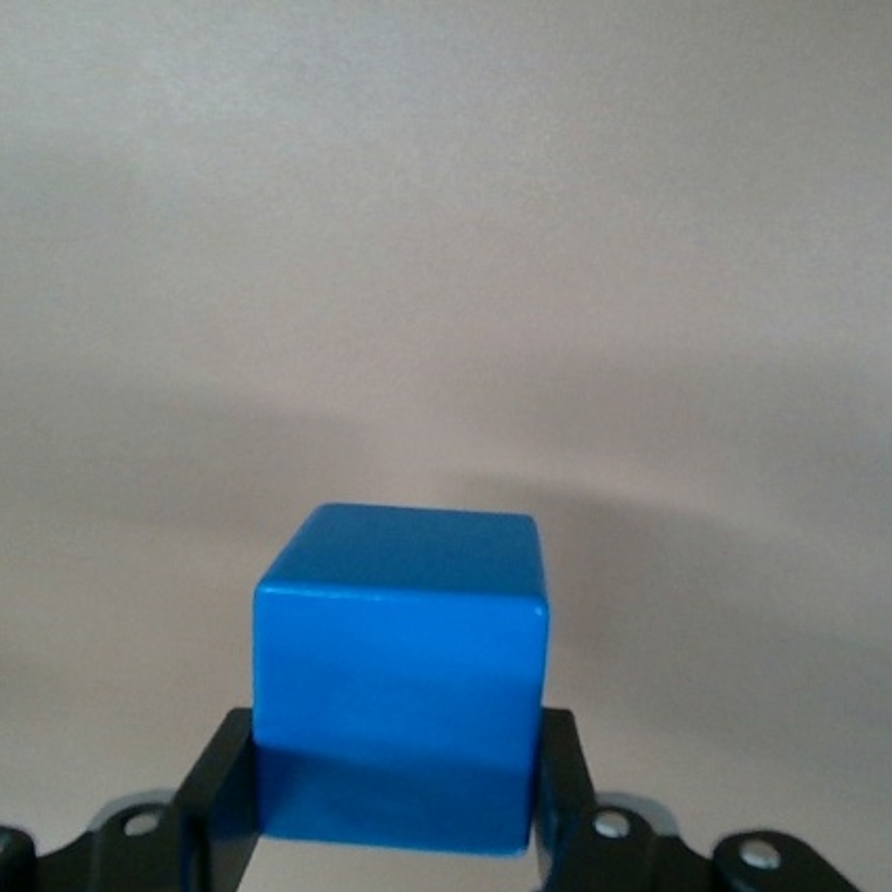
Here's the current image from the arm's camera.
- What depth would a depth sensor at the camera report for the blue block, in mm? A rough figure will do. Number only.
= 134
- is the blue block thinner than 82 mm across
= yes
